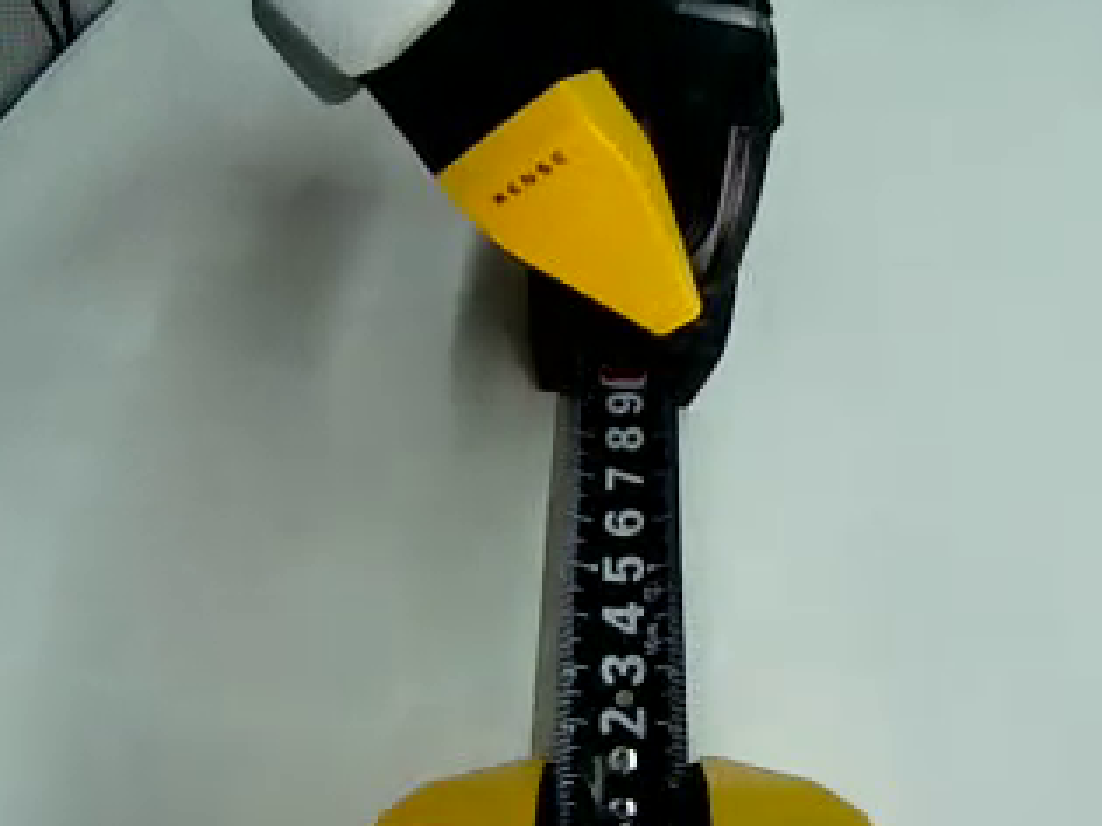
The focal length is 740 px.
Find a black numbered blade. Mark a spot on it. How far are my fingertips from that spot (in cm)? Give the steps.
Where the fingertips would meet: pixel (650, 752), depth: about 12.5 cm
Black numbered blade: pixel (620, 677), depth: about 12.0 cm
Forward = object depth - fingertip depth = 12.0 - 12.5 = -0.5 cm
Right of the fingertips: about -0.5 cm
Down from the fingertips: about -1.7 cm
Total distance = sqrt(forward^2 + right^2 + down^2) = sqrt((-0.5)^2 + (-0.5)^2 + (-1.7)^2) = 1.8 cm
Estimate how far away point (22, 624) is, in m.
0.122
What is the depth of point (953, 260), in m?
0.215
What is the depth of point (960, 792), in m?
0.128
